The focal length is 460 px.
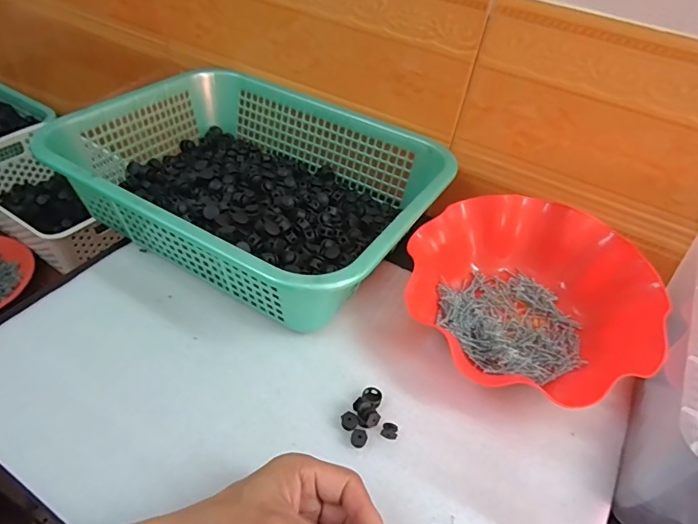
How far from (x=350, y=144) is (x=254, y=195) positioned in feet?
0.486

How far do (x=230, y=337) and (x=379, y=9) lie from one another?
38.1cm

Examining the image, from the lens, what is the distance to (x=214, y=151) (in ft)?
2.125

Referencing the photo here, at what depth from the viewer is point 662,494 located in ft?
1.005

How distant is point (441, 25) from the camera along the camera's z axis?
0.490 m

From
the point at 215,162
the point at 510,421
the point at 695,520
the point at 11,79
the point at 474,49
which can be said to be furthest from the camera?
the point at 11,79

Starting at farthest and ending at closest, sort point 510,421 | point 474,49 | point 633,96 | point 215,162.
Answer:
point 215,162
point 474,49
point 633,96
point 510,421

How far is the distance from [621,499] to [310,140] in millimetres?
521

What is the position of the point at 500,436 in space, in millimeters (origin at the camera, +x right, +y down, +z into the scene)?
(128, 150, 388)

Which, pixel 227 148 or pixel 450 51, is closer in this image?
pixel 450 51

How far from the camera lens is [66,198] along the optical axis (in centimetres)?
80.9

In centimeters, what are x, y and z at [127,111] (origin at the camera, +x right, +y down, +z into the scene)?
(-26.9, -18.0, 56.2)

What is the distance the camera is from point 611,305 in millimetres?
458

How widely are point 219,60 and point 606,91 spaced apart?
0.503 m

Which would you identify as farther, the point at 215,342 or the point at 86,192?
the point at 86,192

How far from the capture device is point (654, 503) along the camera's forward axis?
12.50 inches

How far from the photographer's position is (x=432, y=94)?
0.544 m

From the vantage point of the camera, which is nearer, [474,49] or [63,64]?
[474,49]

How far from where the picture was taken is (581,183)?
0.510 m

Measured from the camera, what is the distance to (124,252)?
49.8 centimetres

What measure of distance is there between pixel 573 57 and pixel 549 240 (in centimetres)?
17.4

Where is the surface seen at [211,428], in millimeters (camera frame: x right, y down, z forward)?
(-113, 136, 364)

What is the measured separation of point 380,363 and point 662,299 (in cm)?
25.8
